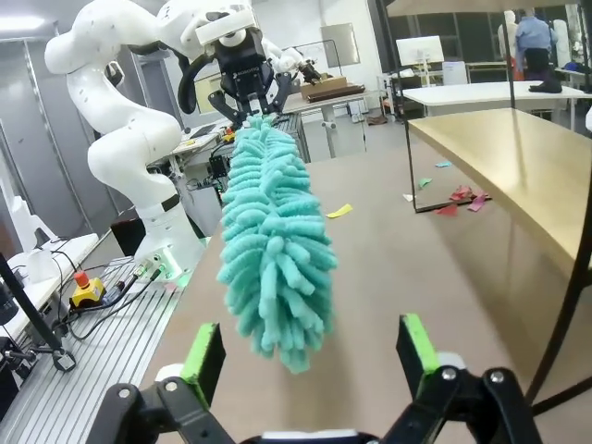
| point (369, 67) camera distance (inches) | 217 |
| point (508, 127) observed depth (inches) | 14 |
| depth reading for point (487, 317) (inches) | 12 |
